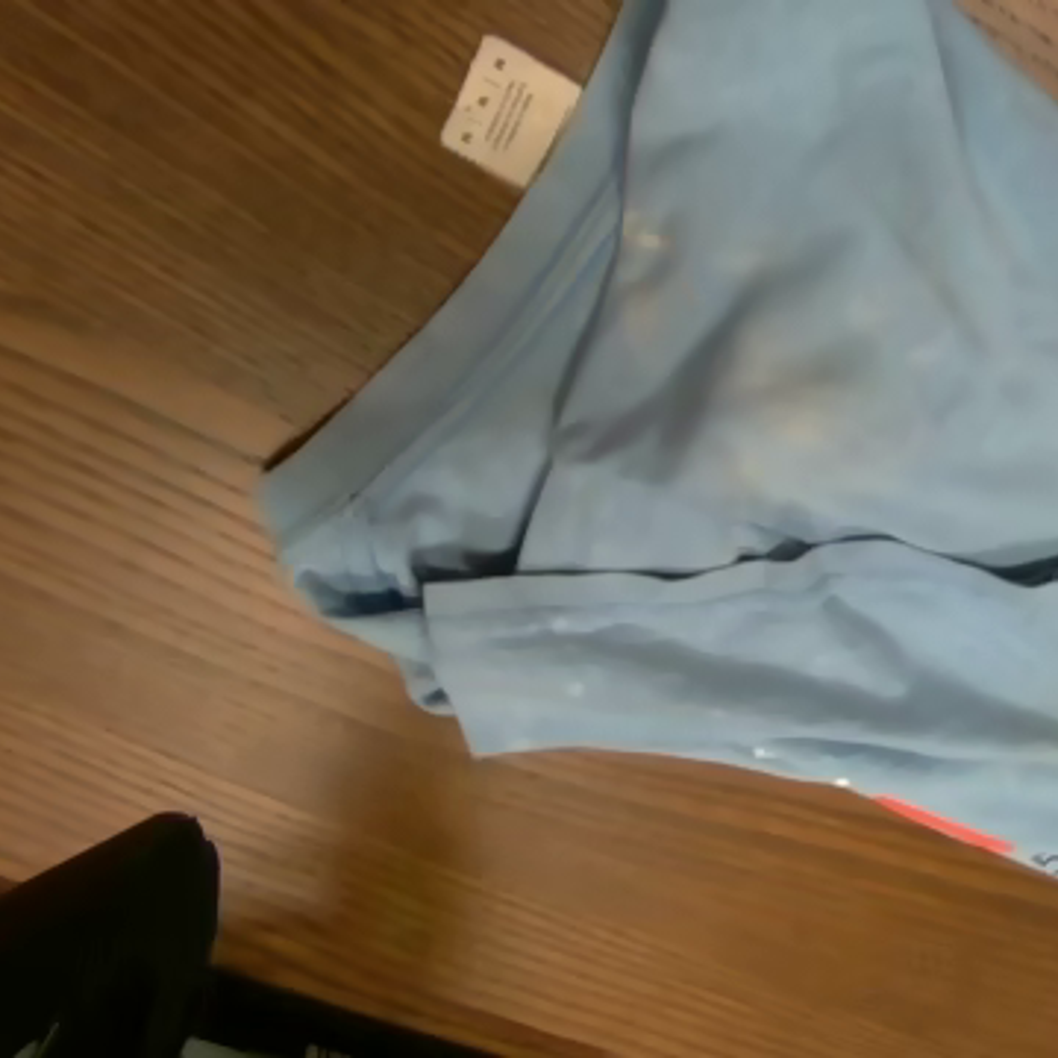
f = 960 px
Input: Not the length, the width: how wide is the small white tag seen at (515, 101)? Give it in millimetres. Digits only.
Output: 23
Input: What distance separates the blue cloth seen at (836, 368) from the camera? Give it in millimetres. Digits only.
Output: 251
